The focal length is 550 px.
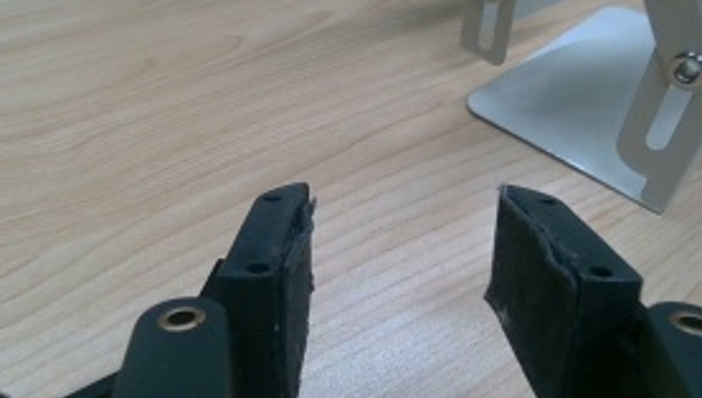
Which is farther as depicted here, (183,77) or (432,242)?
(183,77)

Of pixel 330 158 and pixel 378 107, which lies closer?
pixel 330 158

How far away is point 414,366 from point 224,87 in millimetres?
146

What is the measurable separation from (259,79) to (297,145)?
48 mm

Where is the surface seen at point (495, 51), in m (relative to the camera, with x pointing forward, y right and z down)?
(0.228, 0.060, -0.061)

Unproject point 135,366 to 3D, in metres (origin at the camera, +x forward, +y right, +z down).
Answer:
(0.059, -0.023, 0.018)

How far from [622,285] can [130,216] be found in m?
0.155

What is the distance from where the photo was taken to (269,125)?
0.216 meters

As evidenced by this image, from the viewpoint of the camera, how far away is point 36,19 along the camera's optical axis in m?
0.275

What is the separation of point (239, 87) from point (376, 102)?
5.9 cm

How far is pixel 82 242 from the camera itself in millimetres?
173

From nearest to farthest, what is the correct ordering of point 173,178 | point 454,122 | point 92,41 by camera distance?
point 173,178, point 454,122, point 92,41

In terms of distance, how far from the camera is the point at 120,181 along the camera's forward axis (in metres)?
0.192

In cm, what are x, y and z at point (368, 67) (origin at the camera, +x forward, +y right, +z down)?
(24.7, 0.8, -5.9)

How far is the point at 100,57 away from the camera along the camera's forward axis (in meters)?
0.250

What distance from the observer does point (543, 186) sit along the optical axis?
19.4 cm

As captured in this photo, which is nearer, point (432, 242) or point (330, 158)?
point (432, 242)

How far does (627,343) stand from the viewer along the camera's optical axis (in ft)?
0.228

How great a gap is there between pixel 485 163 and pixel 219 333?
155 mm

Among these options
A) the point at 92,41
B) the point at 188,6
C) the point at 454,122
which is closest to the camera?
the point at 454,122

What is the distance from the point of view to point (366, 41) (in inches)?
10.38

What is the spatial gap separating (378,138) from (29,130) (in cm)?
13.5

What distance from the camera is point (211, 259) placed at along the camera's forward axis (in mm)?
168
